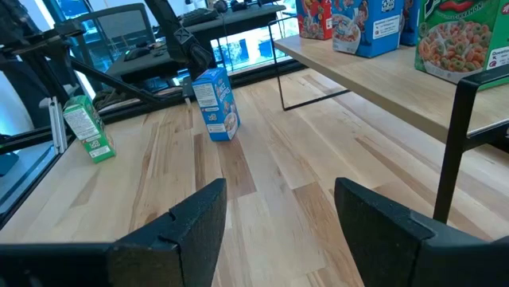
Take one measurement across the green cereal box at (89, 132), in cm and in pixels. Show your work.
Real size ≈ 13.4 cm
Edge pixels: (71, 98), (104, 159)
Size in the image = √((104 - 71)² + (159 - 98)²) = 69 px
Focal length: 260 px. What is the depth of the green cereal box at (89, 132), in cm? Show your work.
Distance from the camera = focal length · real size / size in the image = 260 · 13.4 / 69 = 50.5 cm
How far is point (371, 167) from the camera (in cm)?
36.0
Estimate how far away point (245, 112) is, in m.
0.600
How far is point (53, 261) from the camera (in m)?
0.036
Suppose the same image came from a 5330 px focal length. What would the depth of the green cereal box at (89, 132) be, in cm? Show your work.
Distance from the camera = focal length · real size / size in the image = 5330 · 13.4 / 69 = 1035.1 cm
